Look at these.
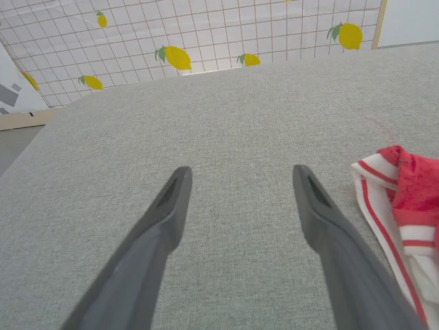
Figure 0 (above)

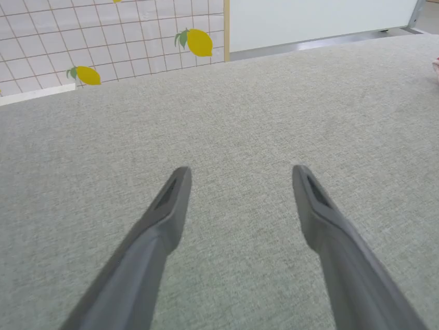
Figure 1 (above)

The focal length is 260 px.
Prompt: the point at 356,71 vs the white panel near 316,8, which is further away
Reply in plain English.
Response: The white panel near 316,8.

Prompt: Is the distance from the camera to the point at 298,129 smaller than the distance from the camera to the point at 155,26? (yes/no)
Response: yes

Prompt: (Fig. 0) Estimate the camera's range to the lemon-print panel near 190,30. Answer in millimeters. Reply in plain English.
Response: 823 millimetres from the camera.

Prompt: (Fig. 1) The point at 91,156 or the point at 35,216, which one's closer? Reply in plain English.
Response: The closer one is the point at 35,216.

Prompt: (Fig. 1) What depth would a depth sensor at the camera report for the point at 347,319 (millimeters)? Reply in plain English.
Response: Estimated at 60 millimetres.

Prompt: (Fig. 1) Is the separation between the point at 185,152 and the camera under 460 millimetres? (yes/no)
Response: yes

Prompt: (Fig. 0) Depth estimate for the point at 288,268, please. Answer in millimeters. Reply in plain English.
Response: Maybe 165 millimetres.

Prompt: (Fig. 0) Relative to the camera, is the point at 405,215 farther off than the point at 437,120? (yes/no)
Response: no

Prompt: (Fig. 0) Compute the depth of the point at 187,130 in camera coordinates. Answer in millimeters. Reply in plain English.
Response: It's roughly 285 millimetres from the lens.

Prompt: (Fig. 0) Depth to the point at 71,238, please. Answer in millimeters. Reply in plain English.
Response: Roughly 217 millimetres from the viewpoint.

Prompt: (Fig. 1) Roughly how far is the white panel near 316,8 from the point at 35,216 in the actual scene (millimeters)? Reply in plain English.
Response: My estimate is 1278 millimetres.

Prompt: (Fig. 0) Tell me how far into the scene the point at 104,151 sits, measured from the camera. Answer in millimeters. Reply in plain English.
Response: Looks like 292 millimetres.

